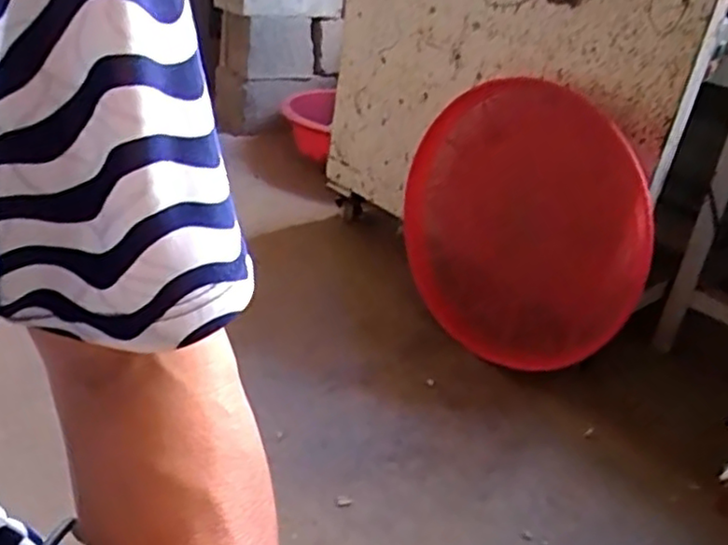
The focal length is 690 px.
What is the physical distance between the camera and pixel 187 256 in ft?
0.726

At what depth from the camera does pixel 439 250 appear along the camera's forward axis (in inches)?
53.66

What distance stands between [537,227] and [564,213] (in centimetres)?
6.7

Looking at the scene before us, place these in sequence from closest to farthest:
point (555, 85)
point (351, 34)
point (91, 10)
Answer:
point (91, 10) → point (555, 85) → point (351, 34)

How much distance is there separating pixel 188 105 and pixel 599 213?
98.5cm

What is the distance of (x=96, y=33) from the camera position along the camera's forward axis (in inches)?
7.40

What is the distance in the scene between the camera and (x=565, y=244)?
1.171 metres

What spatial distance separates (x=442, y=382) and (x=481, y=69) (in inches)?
22.67

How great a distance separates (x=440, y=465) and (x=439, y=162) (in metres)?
0.642

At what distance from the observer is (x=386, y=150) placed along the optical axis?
147.1 cm

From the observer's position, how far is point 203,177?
22.0 centimetres

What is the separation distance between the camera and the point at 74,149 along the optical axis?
206mm

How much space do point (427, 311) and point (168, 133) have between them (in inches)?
45.54

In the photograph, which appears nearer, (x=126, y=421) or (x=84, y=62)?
(x=84, y=62)

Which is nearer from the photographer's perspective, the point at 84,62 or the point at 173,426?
the point at 84,62

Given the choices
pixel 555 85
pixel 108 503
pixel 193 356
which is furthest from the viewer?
pixel 555 85

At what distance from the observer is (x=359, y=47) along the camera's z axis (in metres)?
1.463

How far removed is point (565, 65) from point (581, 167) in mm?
175

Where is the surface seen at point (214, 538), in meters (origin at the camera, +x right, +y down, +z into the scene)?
(-0.053, 0.093, 0.242)

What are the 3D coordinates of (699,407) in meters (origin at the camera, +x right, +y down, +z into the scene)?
(0.590, 0.237, 1.211)

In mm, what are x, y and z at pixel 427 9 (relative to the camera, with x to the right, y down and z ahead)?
(123, -515, 1348)

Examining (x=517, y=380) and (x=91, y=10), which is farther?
(x=517, y=380)

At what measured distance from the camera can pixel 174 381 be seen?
267mm
